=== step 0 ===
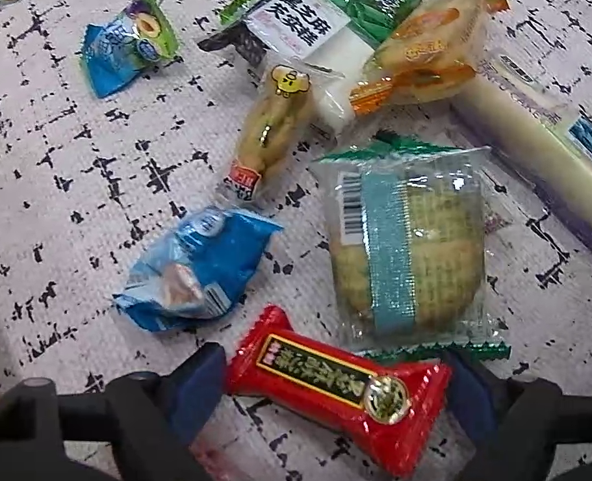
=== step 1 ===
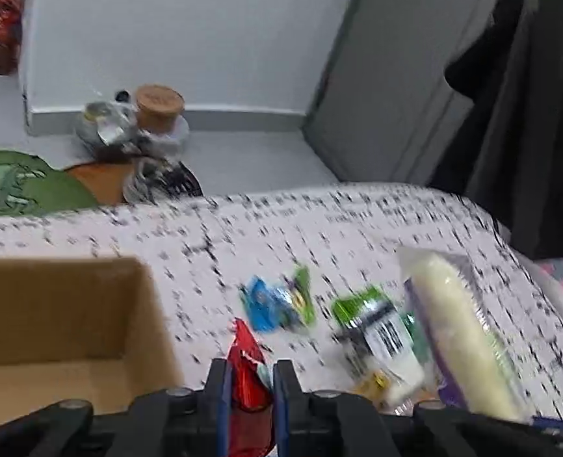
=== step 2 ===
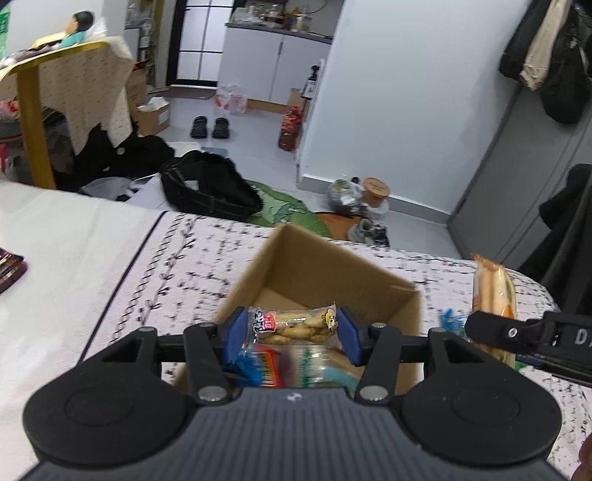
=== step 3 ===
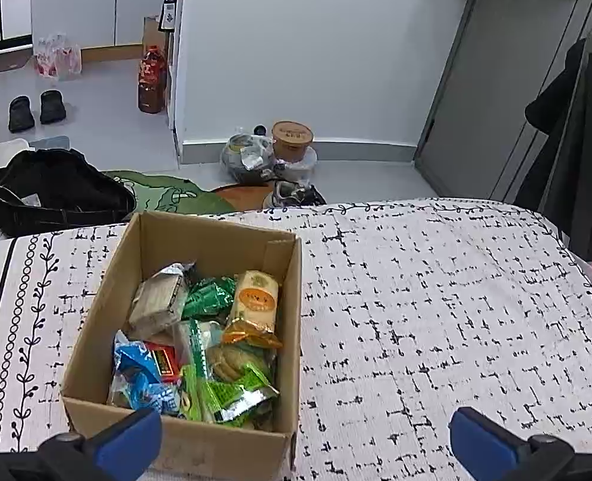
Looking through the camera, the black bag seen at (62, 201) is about 0.977 metres away.
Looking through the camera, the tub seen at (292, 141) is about 1.395 metres away.
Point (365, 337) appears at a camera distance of 0.437 metres.
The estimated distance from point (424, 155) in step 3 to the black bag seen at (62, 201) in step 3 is 1.328 metres.
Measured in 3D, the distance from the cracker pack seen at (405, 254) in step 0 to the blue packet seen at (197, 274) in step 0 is 0.064 metres.
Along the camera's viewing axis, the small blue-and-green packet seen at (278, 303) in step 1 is 0.377 metres out.
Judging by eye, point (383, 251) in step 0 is 0.146 metres from the camera.
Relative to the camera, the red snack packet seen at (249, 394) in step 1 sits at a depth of 0.133 metres.
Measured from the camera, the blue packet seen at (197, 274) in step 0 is 0.148 metres away.
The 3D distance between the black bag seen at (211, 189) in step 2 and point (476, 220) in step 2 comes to 1.300 metres.
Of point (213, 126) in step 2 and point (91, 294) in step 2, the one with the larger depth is point (213, 126) in step 2.
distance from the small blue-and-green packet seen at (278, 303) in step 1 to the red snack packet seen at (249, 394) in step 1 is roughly 0.245 metres
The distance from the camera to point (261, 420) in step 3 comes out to 0.319 metres.
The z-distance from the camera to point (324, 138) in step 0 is 0.203 metres.
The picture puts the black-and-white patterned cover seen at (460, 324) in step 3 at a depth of 0.467 metres.
